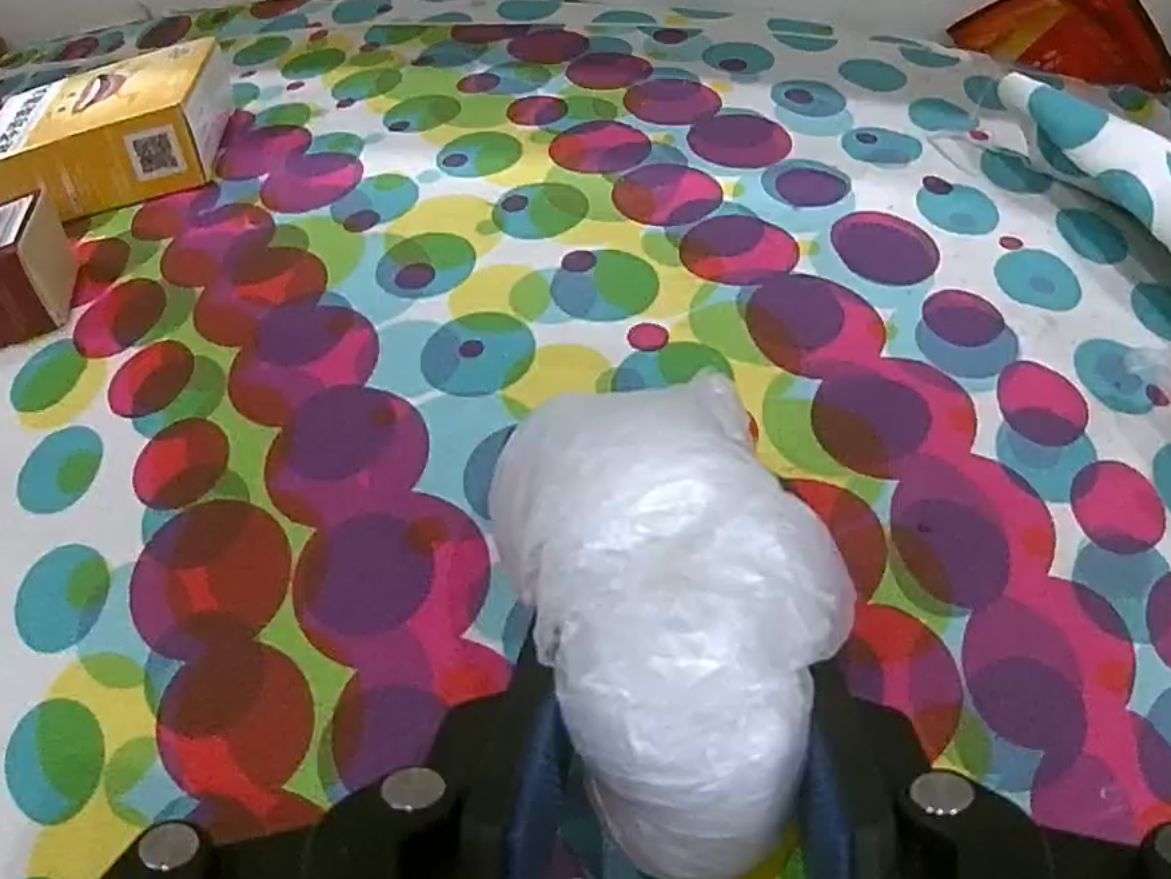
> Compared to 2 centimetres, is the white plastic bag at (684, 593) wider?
yes
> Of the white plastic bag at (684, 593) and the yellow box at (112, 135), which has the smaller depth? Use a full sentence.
In this photo, of the white plastic bag at (684, 593) and the yellow box at (112, 135), the one closer to the camera is the white plastic bag.
